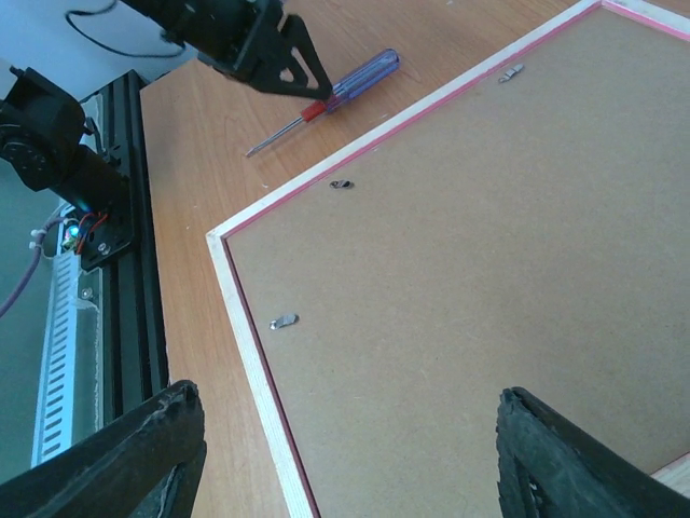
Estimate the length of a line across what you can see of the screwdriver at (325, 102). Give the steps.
Actual span ≈ 19.2 cm
Endpoints: (248, 156), (396, 55)
Span in pixels = √((396 - 248)² + (156 - 55)²) = 179 px
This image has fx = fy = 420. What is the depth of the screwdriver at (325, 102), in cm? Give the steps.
Distance = focal length × actual span / span in pixels = 420 × 19.2 / 179 = 45.1 cm
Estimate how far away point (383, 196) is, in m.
0.36
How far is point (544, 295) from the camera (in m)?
0.27
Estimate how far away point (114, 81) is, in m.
0.69
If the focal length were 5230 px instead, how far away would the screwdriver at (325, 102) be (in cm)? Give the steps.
Distance = focal length × actual span / span in pixels = 5230 × 19.2 / 179 = 561.0 cm
